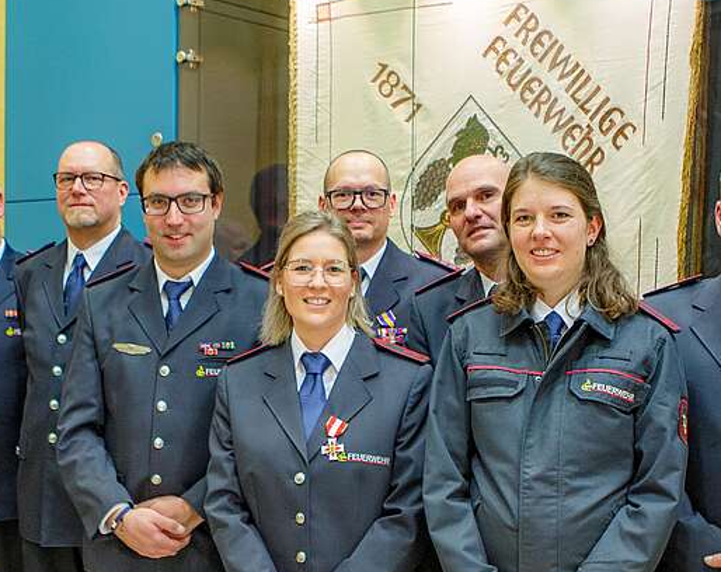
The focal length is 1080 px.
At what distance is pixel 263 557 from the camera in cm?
232

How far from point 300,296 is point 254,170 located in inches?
53.1

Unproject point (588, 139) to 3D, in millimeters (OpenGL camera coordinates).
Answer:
(639, 410, -3055)

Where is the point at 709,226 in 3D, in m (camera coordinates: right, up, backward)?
(0.91, 0.15, -2.83)

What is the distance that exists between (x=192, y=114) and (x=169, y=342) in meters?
1.34

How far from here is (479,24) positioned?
3245mm

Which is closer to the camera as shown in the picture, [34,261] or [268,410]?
[268,410]

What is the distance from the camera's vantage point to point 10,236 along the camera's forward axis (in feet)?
13.9

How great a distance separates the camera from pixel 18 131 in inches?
164

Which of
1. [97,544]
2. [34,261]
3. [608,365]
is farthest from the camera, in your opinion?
[34,261]

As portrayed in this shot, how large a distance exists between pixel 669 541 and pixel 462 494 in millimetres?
466

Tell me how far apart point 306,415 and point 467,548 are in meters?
0.48

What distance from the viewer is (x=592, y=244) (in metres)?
2.33

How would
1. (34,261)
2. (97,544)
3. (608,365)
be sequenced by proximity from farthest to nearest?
(34,261) → (97,544) → (608,365)

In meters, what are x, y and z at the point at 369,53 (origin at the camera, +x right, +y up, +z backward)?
(0.03, 0.74, -3.46)

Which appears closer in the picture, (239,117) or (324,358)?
(324,358)

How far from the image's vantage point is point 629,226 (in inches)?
117

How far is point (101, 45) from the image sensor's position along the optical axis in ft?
13.1

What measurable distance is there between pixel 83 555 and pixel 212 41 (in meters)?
1.85

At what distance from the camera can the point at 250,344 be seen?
2.76 metres

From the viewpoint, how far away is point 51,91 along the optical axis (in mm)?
4105

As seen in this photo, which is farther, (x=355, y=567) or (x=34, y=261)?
(x=34, y=261)

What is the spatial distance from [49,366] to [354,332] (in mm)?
1080
